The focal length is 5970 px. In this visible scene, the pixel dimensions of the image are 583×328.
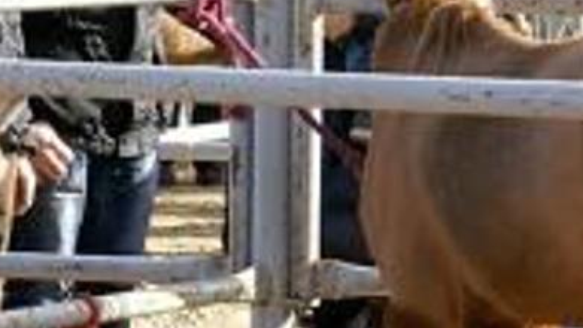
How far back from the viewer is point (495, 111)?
782 centimetres

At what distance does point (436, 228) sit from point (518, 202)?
1.07 feet

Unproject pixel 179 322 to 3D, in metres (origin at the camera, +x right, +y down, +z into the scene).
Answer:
(-0.33, 0.47, 17.82)

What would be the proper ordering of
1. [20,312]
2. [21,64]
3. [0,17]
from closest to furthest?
[21,64] < [20,312] < [0,17]

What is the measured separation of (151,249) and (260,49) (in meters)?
8.64

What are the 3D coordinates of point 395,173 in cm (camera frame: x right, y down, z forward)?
(20, 2, 1120)

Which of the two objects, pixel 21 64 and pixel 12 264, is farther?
pixel 12 264

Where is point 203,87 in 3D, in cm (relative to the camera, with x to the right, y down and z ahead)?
(-12, -11, 824)

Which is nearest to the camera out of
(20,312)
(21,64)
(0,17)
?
(21,64)

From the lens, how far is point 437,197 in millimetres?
11040

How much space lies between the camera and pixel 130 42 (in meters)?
13.0

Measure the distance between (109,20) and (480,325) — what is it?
1.94 metres

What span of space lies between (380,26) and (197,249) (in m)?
8.34

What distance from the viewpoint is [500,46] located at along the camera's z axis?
37.0 feet

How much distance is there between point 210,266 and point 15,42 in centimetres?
87

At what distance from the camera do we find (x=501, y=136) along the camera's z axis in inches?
426

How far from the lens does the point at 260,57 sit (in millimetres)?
11416

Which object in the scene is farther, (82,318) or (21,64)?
(82,318)

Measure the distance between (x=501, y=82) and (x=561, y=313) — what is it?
3008 millimetres

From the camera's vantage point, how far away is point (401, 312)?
36.8 ft

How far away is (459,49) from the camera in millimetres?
11438

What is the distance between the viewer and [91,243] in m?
13.3

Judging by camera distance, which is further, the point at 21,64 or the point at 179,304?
the point at 179,304
